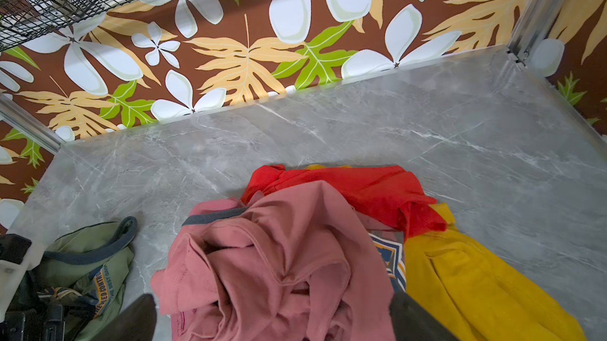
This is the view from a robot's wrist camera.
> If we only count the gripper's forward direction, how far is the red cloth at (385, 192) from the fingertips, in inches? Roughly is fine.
approximately 7 in
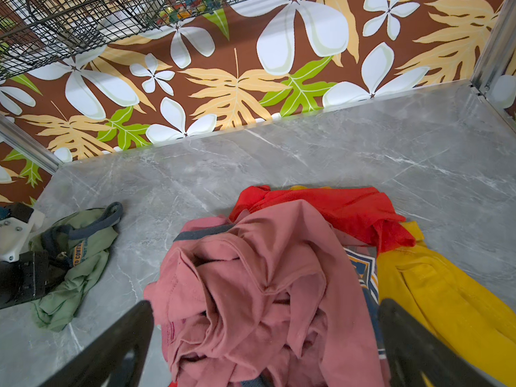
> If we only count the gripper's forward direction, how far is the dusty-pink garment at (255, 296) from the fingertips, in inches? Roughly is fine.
approximately 4 in
